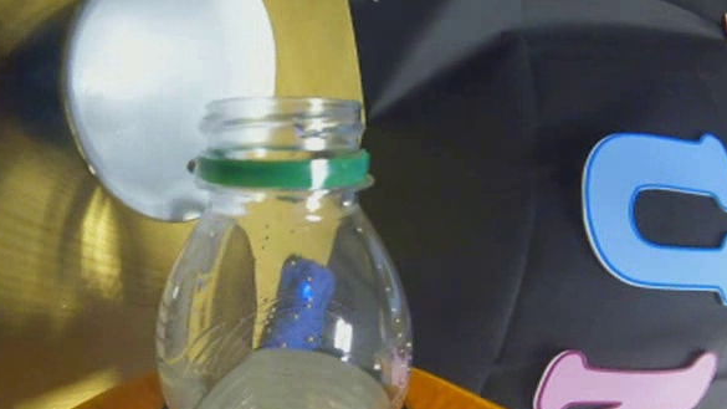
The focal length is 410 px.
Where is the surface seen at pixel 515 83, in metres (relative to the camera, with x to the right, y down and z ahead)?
(0.253, -0.222, 0.608)

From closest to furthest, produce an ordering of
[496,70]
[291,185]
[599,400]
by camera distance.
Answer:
1. [291,185]
2. [599,400]
3. [496,70]

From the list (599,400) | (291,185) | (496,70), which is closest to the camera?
(291,185)

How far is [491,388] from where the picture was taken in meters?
0.49

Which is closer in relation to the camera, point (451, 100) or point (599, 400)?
point (599, 400)

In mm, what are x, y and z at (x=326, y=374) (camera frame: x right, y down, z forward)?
(-7, 42, 82)

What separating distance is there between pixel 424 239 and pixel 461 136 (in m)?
0.19

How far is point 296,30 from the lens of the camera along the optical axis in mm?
289

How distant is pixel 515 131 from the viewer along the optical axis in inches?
24.18

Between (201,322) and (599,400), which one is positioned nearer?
(201,322)

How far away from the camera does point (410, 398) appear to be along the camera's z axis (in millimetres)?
111

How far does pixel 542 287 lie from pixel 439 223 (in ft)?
0.64

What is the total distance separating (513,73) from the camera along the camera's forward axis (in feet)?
1.99

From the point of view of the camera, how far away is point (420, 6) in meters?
0.52

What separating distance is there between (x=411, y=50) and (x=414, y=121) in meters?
0.13

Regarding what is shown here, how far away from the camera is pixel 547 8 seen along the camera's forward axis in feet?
1.83

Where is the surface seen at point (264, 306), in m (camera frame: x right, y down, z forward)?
(-0.020, 0.023, 0.079)

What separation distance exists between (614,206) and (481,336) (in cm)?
31.0

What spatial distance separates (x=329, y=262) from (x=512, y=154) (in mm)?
595

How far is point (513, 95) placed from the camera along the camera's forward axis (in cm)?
61.0

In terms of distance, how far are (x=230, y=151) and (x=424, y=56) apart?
556mm

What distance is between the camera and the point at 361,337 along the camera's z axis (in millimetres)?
86

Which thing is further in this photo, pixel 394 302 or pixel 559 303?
pixel 559 303
